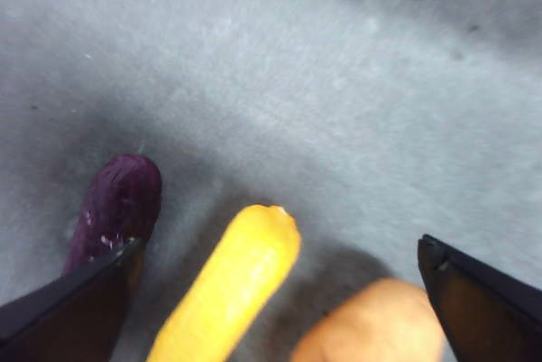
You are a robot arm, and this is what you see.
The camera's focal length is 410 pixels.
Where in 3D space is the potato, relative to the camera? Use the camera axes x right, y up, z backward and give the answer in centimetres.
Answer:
1.2, -2.3, -5.7
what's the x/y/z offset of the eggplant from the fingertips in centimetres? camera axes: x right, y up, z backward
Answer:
-9.5, 0.3, -10.7
